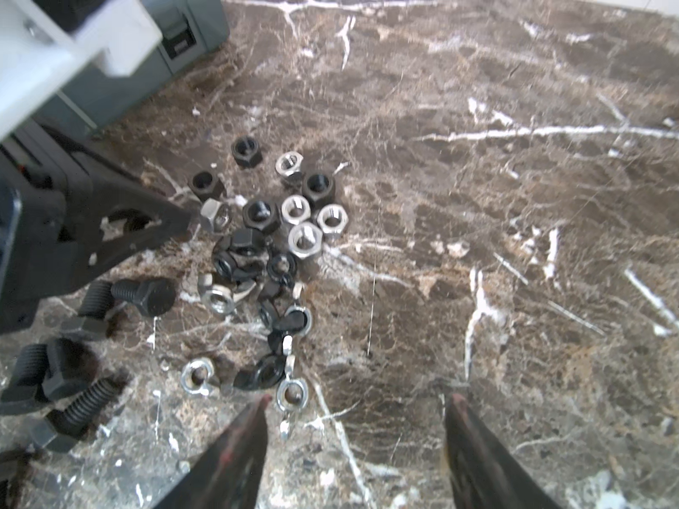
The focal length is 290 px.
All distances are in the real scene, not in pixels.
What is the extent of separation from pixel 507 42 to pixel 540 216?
186mm

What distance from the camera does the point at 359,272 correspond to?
0.204m

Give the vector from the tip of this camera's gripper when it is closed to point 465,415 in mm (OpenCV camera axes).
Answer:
(31, -6, -14)

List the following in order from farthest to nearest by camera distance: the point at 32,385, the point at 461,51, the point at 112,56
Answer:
the point at 461,51
the point at 32,385
the point at 112,56

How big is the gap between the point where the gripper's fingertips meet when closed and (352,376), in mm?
89

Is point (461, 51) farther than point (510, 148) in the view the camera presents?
Yes

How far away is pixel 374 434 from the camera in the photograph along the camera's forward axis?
17.1 centimetres

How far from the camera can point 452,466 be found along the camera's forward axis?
0.296 ft

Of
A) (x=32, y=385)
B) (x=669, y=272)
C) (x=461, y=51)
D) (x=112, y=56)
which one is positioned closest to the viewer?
(x=112, y=56)

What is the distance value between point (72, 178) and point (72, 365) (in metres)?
0.118

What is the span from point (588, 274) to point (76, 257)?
30.6cm

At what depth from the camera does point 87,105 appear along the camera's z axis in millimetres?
231

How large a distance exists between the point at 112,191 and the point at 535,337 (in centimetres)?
25.8

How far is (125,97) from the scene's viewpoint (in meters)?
0.245

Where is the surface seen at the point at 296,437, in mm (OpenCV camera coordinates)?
(-25, 101, 172)

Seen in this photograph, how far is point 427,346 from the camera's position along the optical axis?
186mm

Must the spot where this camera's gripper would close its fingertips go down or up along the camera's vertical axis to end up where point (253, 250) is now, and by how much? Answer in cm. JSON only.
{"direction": "up", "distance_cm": 5.2}

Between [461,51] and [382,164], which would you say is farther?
[461,51]

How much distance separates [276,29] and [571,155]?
0.977 ft

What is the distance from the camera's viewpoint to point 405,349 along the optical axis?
186 millimetres

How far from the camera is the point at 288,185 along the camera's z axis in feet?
0.752

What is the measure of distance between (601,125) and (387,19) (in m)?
0.227

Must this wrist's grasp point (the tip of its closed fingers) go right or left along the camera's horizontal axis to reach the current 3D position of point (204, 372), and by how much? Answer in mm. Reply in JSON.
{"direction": "left", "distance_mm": 91}

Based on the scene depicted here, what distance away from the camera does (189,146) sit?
24.2 cm

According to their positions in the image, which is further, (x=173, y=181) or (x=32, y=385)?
(x=173, y=181)

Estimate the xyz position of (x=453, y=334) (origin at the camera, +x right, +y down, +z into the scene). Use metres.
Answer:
(0.077, 0.050, 0.188)

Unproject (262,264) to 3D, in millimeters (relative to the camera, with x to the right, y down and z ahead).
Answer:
(-55, 7, 209)
